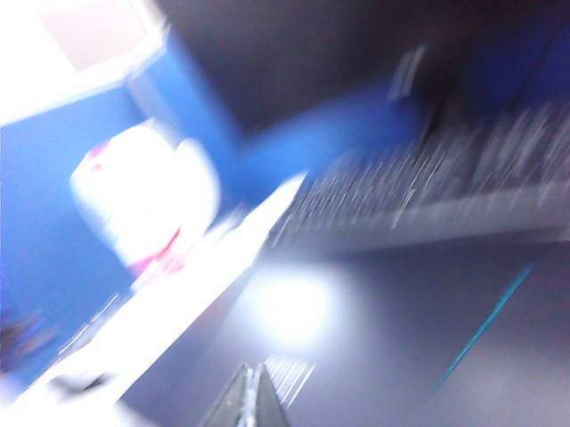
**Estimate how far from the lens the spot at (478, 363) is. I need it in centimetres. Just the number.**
20.3

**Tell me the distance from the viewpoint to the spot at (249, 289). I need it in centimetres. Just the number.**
42.2

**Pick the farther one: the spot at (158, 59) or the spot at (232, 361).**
spot at (158, 59)

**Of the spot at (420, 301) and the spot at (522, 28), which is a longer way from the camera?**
spot at (522, 28)

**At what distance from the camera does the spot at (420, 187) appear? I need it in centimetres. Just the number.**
40.4

